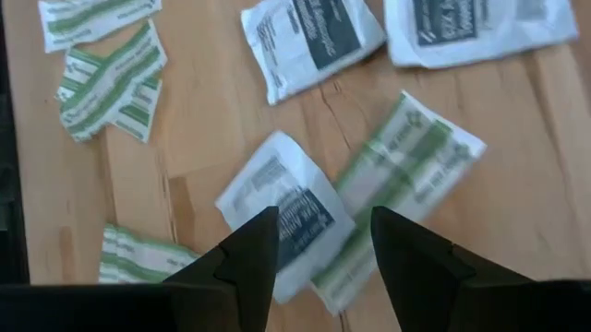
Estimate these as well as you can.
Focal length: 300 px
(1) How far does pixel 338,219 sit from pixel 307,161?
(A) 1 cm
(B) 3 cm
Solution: B
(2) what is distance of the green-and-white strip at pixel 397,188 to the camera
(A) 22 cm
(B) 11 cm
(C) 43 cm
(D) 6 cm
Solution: B
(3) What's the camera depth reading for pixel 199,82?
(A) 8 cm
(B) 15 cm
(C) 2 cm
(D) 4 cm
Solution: B
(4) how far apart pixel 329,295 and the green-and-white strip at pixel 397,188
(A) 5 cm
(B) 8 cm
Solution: A
